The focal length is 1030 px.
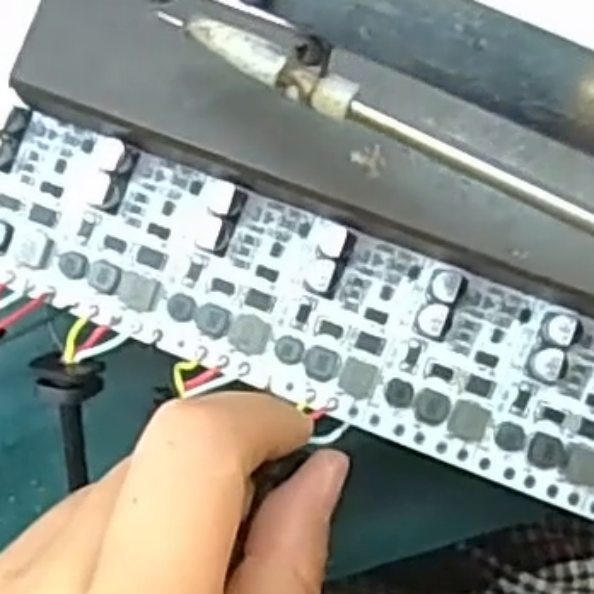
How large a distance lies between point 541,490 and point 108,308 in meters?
0.096

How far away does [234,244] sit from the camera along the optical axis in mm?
210

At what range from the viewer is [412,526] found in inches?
10.10

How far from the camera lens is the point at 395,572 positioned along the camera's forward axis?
1.201ft

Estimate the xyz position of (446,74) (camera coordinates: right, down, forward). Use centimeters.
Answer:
(2.1, -3.1, 14.5)

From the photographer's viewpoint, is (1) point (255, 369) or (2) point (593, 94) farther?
(1) point (255, 369)

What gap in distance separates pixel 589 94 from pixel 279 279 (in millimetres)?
87

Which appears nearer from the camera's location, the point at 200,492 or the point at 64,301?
the point at 200,492

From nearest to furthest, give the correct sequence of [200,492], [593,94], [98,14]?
[593,94], [200,492], [98,14]

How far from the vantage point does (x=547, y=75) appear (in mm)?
140

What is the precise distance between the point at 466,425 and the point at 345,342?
0.030m

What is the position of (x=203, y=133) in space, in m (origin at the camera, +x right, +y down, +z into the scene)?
(-0.018, -0.032, 0.201)

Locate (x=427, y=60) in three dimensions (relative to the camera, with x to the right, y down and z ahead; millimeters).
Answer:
(18, -33, 145)

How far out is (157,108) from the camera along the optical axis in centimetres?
20.0

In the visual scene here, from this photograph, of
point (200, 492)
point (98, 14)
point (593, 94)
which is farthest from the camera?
point (98, 14)

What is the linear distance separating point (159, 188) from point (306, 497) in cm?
6.9

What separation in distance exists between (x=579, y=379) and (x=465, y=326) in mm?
25

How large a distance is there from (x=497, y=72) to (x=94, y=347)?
104mm

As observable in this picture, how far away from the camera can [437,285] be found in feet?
0.686

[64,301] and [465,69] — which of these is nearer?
[465,69]

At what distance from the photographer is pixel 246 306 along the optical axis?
20.9cm

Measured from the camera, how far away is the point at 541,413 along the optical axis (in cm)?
20.8

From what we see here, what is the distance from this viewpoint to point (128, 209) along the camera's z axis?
21.1cm
